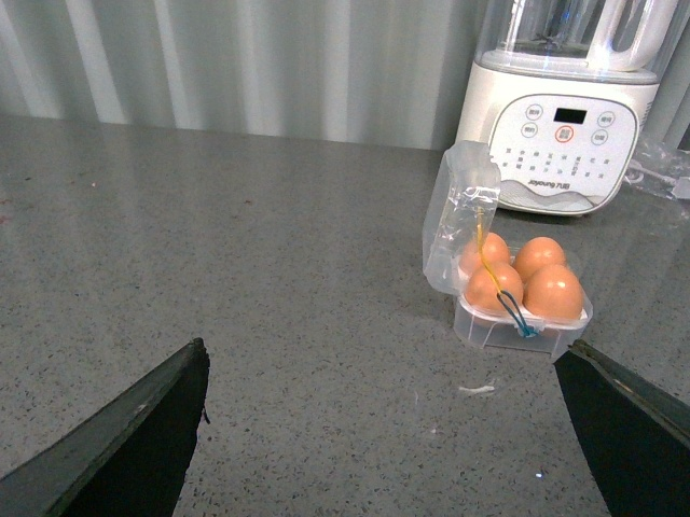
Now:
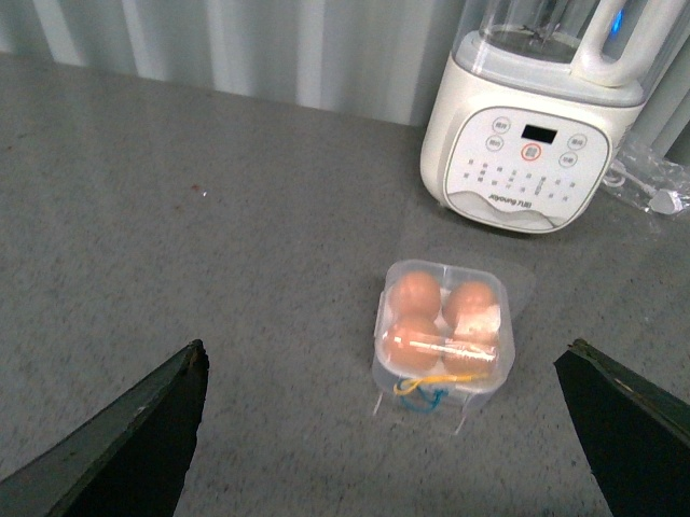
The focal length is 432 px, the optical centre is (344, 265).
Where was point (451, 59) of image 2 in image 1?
[476, 66]
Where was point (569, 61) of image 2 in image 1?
[585, 57]
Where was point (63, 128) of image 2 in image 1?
[117, 167]
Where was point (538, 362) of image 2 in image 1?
[611, 316]
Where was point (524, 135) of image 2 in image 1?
[556, 118]
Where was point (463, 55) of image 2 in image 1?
[488, 60]
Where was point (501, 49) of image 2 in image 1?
[523, 52]
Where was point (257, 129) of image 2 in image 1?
[293, 159]
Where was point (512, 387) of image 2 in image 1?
[593, 337]
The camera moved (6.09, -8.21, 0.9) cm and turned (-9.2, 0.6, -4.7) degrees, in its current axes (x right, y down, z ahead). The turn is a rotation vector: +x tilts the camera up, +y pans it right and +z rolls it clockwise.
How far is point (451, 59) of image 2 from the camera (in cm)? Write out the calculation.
Match in image 1: (476, 66)
Lens distortion: small
Corrected for the turn = (476, 66) rotated by (9.2, -0.6, 4.7) degrees = (503, -12)
Shift in y = -12 - 59 = -71 px
Pixels from centre = -12 - 265 = -277 px
Depth = (focal length * move down - pixels from centre * move ahead) / shift = (432 * (-8.21) - (-277) * 0.9) / (-71) = (-3546.72 - (-249.3)) / (-71) = -3297.42 / (-71) = 46.4 cm
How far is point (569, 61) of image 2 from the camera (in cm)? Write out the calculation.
Match in image 1: (585, 57)
Lens distortion: small
Corrected for the turn = (585, 57) rotated by (9.2, -0.6, 4.7) degrees = (622, -11)
Shift in y = -11 - 61 = -72 px
Pixels from centre = -11 - 265 = -276 px
Depth = (focal length * move down - pixels from centre * move ahead) / shift = (432 * (-8.21) - (-276) * 0.9) / (-72) = (-3546.72 - (-248.4)) / (-72) = -3298.32 / (-72) = 45.8 cm
